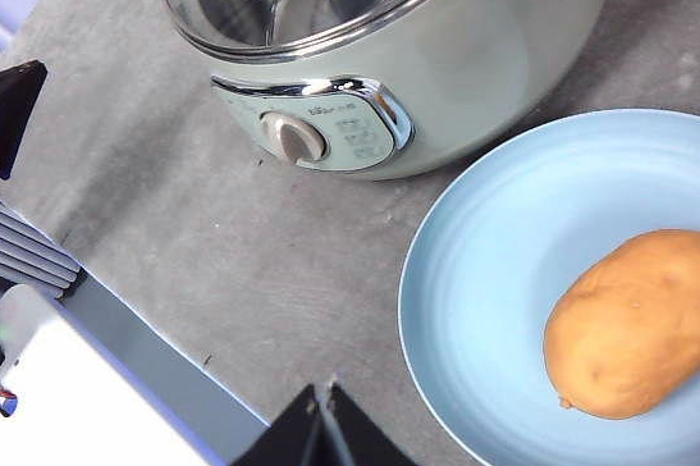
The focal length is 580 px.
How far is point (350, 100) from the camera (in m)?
0.28
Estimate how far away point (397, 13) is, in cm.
25.2
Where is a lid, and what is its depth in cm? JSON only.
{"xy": [291, 23], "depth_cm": 40.5}
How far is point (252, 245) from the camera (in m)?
0.42
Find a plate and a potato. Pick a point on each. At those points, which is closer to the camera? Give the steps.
Plate: at (581, 183), depth ≈ 31.9 cm
Potato: at (635, 327), depth ≈ 23.5 cm
Depths: 23.5 < 31.9
Answer: potato
